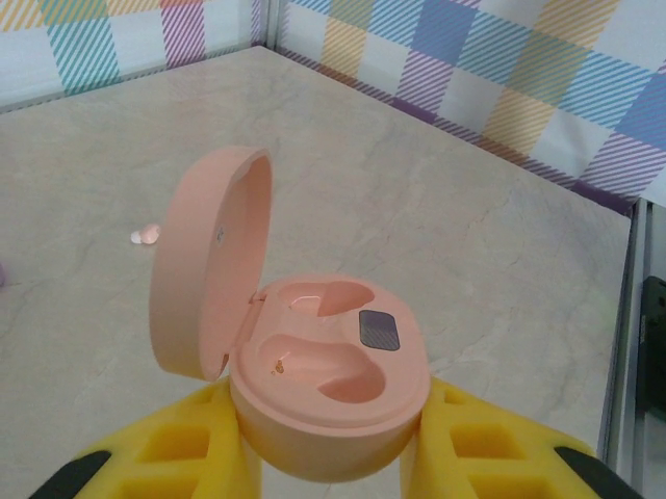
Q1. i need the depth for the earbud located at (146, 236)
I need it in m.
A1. 0.380 meters

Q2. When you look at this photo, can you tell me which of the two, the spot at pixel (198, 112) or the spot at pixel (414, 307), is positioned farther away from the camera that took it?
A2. The spot at pixel (198, 112)

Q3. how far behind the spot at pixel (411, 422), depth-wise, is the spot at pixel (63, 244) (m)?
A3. 0.298 meters

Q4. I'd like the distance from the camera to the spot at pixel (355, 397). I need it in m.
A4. 0.078 meters

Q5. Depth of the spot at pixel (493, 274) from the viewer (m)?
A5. 0.444 meters

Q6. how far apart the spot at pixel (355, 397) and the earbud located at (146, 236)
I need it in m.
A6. 0.350 meters

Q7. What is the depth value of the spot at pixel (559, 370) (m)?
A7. 0.369 meters

